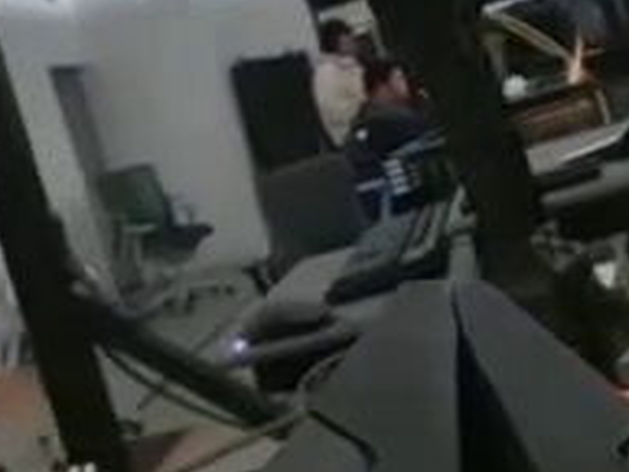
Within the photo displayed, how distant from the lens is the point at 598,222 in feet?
3.75

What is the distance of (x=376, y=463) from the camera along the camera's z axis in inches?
2.72

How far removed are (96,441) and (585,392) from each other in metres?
0.77

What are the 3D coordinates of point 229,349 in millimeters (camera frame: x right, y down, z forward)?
(-99, 134, 1290)

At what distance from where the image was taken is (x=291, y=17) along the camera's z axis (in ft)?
19.09

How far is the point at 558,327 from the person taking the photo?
2.364 feet

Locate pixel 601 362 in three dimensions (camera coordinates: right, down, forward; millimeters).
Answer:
(201, 88, 739)

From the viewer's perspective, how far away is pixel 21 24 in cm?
573.7

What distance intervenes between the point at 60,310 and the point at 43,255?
0.04 meters

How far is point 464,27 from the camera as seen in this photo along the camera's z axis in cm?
68.8

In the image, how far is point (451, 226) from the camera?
1.40 metres

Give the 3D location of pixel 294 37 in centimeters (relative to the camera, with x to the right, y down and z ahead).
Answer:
(-10.0, -110.5, 582.2)

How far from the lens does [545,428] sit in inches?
2.97

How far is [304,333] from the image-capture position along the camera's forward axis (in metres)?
1.25

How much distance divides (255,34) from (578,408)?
19.219ft
